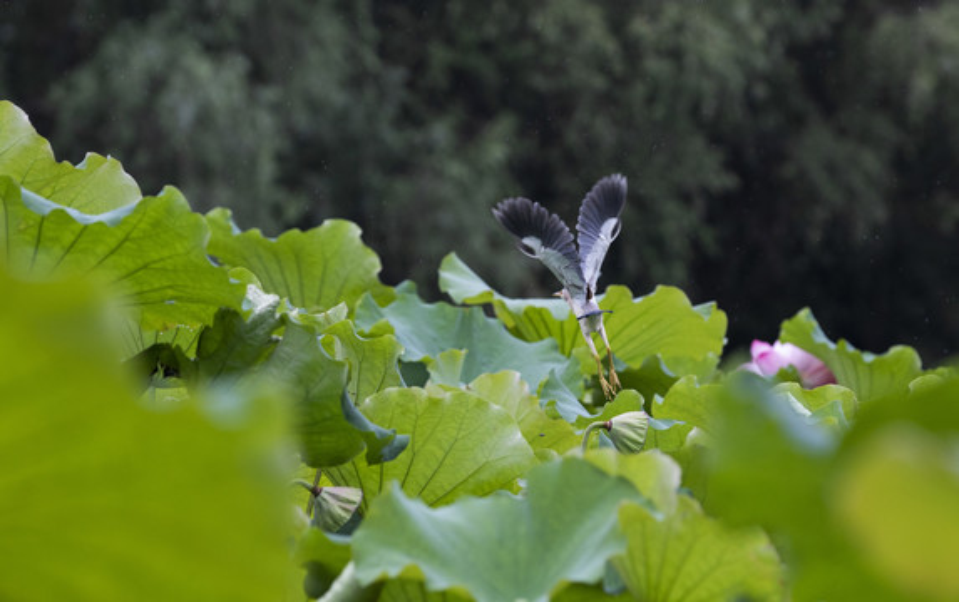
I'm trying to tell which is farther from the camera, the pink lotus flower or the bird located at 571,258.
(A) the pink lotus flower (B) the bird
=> A
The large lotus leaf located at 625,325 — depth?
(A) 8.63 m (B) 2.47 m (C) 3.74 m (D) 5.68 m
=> C
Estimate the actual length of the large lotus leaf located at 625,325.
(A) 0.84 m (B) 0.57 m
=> B
